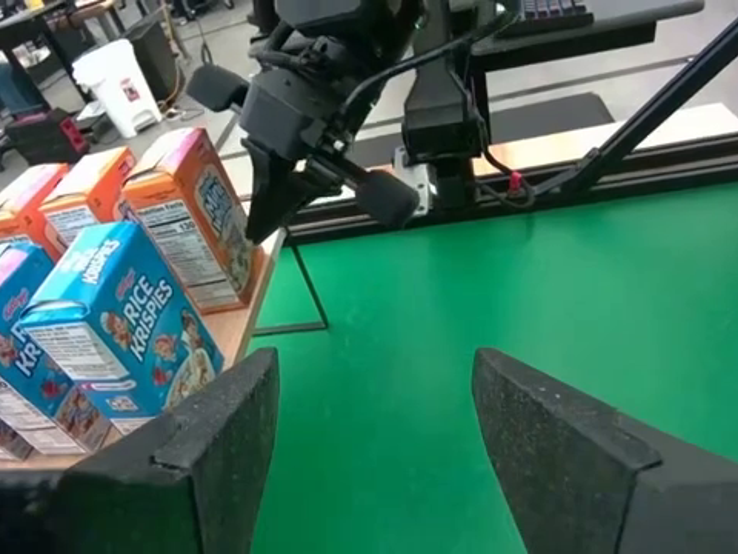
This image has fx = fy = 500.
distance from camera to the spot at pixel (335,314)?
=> roughly 57.1cm
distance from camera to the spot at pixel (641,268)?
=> roughly 51.9cm
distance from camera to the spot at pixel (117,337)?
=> roughly 23.8cm
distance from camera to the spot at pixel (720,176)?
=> roughly 58.3cm
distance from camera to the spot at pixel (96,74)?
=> roughly 337.0cm
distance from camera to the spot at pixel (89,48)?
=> roughly 414.6cm
